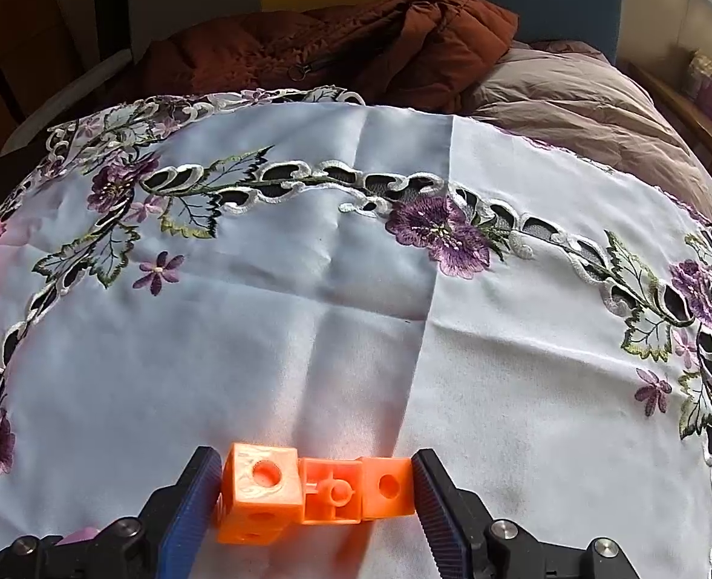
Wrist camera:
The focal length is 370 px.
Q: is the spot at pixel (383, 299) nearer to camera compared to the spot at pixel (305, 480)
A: No.
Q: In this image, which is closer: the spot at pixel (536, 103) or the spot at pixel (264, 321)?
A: spot at pixel (264, 321)
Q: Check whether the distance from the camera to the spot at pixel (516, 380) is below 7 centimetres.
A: No.
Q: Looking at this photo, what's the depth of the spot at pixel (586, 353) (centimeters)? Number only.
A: 15.5
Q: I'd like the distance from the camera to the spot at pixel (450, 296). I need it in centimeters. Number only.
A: 17.0
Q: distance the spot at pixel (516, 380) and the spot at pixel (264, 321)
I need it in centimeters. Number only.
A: 11.3
